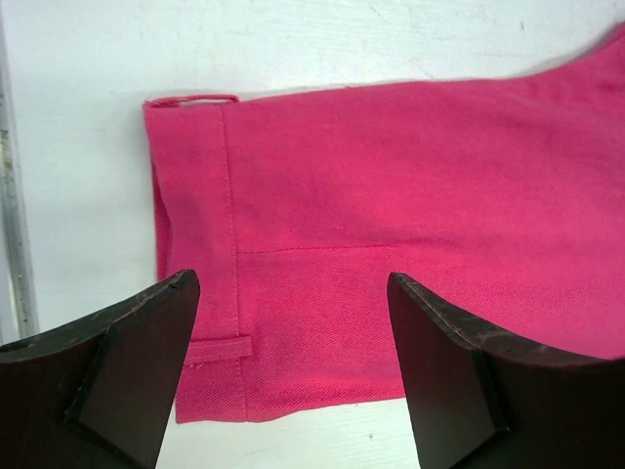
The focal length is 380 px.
Along the camera's viewing axis, pixel (381, 422) is 0.289 m out.
Looking through the camera, pixel (266, 423) is about 0.270 m away.
In the real scene, pixel (381, 422) and pixel (329, 98) are separated by 0.236 m, point to point.
The distance from the camera to pixel (329, 98) is 0.238 m.
Pixel (39, 248) sits 0.224 m from the camera.
